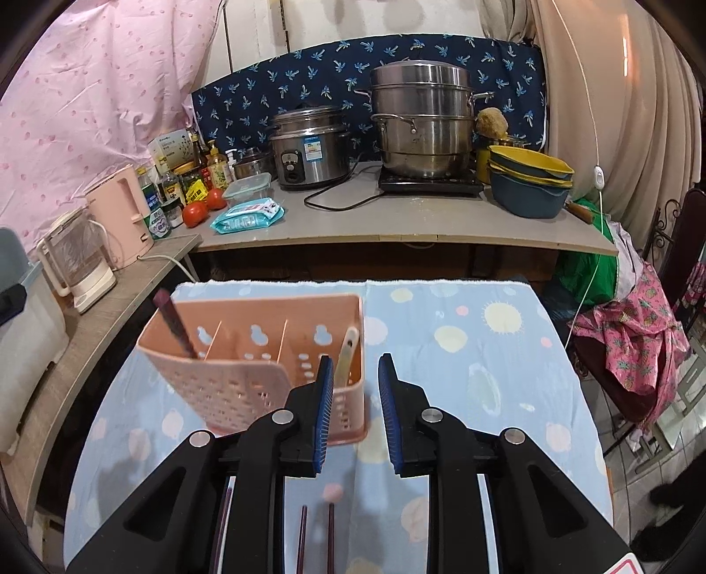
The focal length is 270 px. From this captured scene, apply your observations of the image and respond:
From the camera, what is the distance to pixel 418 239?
1.716 ft

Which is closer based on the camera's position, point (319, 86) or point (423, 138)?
point (423, 138)

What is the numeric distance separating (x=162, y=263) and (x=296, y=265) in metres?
0.365

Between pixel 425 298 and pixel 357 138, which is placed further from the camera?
pixel 357 138

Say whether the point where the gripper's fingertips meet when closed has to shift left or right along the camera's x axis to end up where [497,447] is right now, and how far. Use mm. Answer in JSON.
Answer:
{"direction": "right", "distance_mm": 41}

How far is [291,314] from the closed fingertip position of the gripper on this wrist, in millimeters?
106

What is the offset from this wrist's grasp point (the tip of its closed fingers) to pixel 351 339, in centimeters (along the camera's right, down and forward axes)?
(-0.4, -0.2, 9.1)

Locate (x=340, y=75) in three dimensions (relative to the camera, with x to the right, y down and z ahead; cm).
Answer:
(-5.1, -80.2, 75.0)

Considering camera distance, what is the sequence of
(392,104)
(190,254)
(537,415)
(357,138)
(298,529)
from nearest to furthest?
(298,529) < (537,415) < (392,104) < (190,254) < (357,138)

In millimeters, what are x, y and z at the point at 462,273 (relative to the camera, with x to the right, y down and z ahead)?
(293, -62, 703)

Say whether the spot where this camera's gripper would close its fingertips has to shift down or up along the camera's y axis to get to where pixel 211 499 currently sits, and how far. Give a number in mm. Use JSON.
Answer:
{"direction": "down", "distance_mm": 17}

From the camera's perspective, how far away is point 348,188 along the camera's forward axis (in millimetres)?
771

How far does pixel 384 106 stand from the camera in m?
0.576

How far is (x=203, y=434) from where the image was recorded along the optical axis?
0.064 metres

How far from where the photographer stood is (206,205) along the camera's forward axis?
731 millimetres

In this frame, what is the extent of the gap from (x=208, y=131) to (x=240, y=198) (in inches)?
24.93

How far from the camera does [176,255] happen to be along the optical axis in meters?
0.524

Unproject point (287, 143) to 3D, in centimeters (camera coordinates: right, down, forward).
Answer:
(-20.1, -45.4, 70.2)

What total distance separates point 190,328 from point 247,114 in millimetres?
1075

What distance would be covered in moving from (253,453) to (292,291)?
39.2cm

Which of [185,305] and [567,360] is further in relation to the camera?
[567,360]

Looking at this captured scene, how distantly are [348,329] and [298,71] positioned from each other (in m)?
1.038

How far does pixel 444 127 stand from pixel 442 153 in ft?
0.233

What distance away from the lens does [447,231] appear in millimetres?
518

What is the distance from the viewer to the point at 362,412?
0.223m

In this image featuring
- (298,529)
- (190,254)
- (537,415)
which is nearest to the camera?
(298,529)

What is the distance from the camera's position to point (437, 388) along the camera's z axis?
287mm
